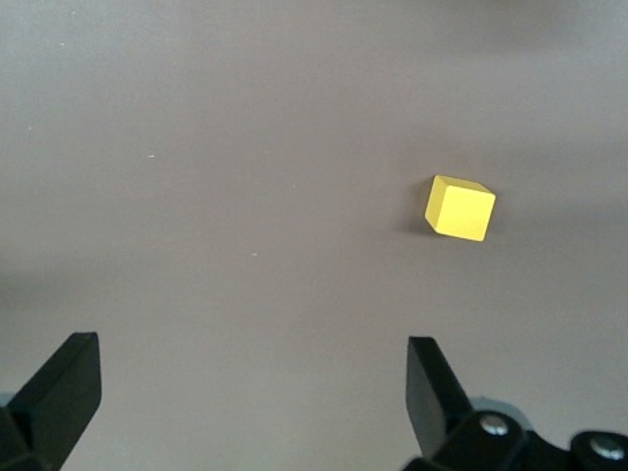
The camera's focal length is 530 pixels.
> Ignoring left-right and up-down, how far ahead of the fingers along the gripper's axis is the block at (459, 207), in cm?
The block at (459, 207): 34.5 cm.
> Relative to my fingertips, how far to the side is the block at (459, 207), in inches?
7.0 in right to line up with the block at (459, 207).
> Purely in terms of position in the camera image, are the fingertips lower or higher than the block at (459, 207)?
In the camera image, the fingertips appear lower than the block at (459, 207).
